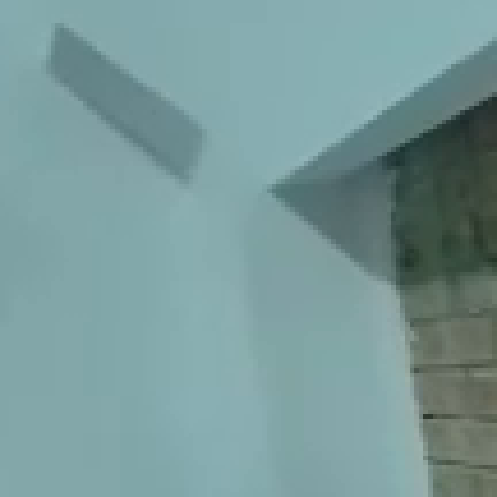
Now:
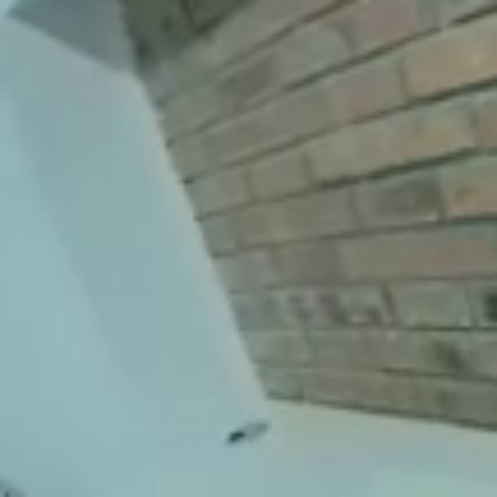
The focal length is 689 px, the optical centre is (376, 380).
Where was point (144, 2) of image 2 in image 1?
[425, 209]
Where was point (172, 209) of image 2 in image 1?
[403, 444]
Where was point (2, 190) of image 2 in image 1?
[218, 384]
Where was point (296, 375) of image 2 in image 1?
out of view
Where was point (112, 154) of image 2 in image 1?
[351, 370]
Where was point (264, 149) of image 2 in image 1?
out of view
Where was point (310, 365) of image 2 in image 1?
out of view
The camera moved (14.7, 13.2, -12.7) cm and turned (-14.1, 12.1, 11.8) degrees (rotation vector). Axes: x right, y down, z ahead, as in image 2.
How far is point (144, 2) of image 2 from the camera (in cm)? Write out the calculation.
In image 1: (425, 209)
Lens distortion: too large to triangulate
Depth by eye: about 84.4 cm
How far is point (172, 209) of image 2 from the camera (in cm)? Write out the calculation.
In image 1: (403, 444)
Lens distortion: too large to triangulate
Depth by eye: about 99.4 cm
